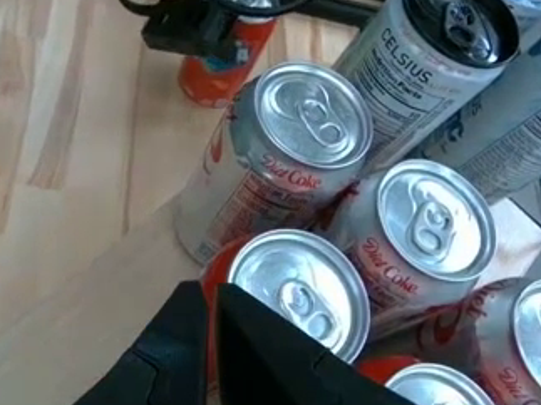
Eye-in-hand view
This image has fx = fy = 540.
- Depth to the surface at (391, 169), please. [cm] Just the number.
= 23.7
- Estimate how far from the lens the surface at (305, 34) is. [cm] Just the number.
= 65.0
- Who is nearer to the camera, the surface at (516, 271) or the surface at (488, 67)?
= surface at (488, 67)
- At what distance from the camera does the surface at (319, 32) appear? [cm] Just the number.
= 66.0
